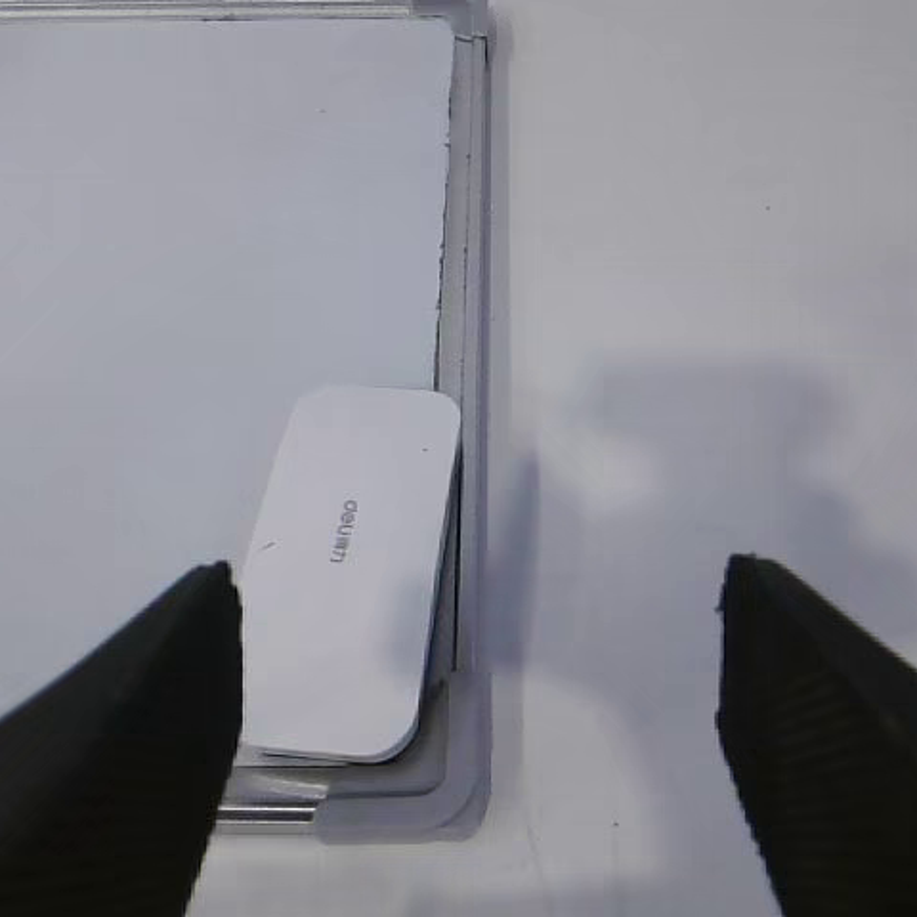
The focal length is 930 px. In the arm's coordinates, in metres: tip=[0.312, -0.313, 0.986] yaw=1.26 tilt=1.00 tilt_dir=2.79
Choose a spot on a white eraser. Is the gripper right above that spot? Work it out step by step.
White eraser: at (350, 570)
Where the gripper would land: (434, 845)
Error right in the picture ≈ -0.027 m
Error up in the picture ≈ 0.078 m
Picture right, in the arm's axes = (cos(yaw), sin(yaw)) = (cos(1.26), sin(1.26)) = (0.306, 0.952)
Picture up, in the arm's axes = (-sin(yaw), cos(yaw)) = (-0.952, 0.306)
Move = error right × picture right + error up × picture up = -0.027 × (0.306, 0.952) + 0.078 × (-0.952, 0.306) = (-0.083, -0.002) m
Target = tip + move = (0.312, -0.313) + (-0.083, -0.002) = (0.229, -0.315) m
Distance to move = √((-0.083)² + (-0.002)²) = 0.083 m
Lined up (within 0.02 m)? 0.083 ≥ 0.02, so no
